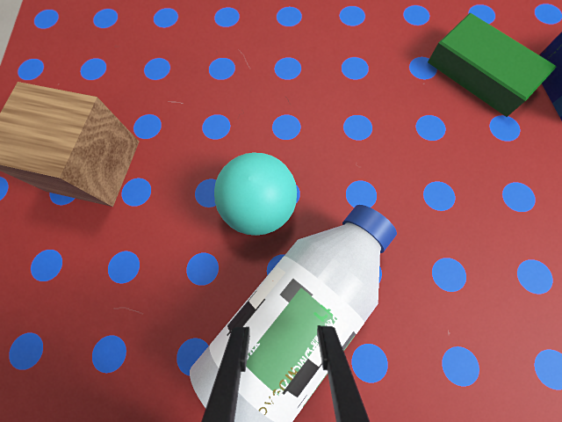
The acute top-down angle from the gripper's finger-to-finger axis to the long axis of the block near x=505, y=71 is 46°.
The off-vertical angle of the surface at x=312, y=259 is 61°.
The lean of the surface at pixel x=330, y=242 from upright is 47°.
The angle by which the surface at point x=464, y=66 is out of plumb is 1°.
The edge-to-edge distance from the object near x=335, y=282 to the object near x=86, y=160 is 125 mm.
